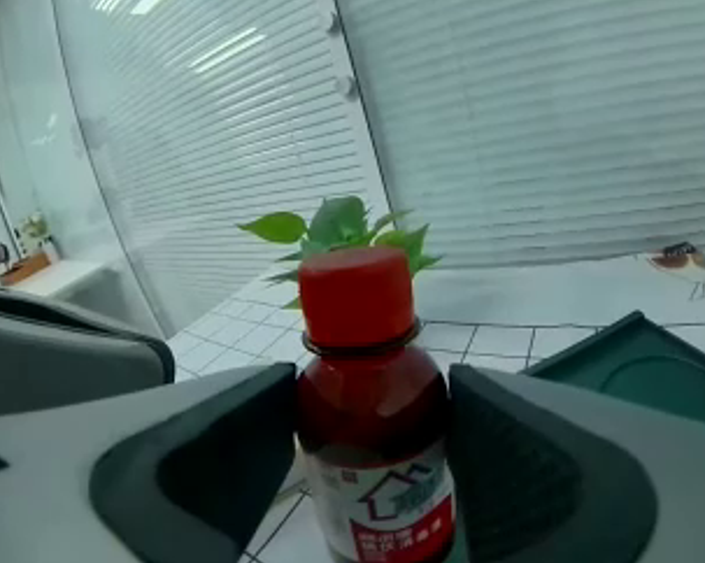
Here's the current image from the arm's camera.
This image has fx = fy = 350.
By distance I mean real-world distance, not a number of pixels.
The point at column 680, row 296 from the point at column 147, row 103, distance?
1111 mm.
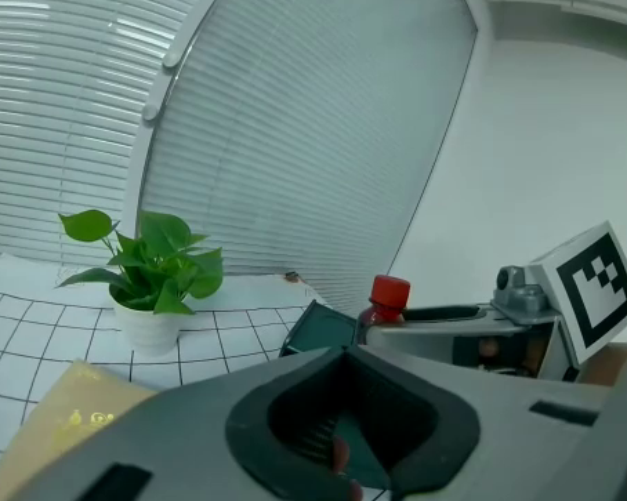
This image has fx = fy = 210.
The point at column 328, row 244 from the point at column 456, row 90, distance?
1074 mm.
